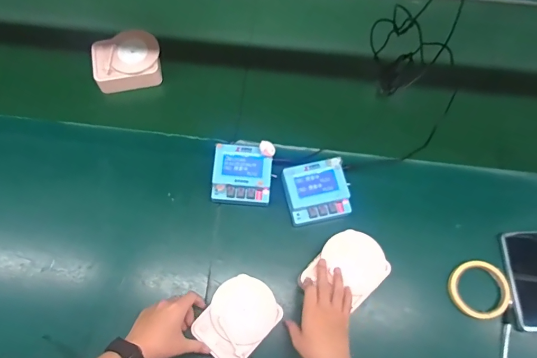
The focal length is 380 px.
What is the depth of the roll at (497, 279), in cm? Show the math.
Endpoints: (447, 289), (510, 289)
Physical size ≈ 10.6 cm
Size in the image = 510 - 447 = 63 px
Depth = focal length × physical size / size in the image = 380 × 10.6 / 63 = 63.9 cm
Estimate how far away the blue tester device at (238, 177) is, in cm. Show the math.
Endpoints: (212, 173), (271, 173)
Physical size ≈ 10.5 cm
Size in the image = 271 - 212 = 59 px
Depth = focal length × physical size / size in the image = 380 × 10.5 / 59 = 67.6 cm
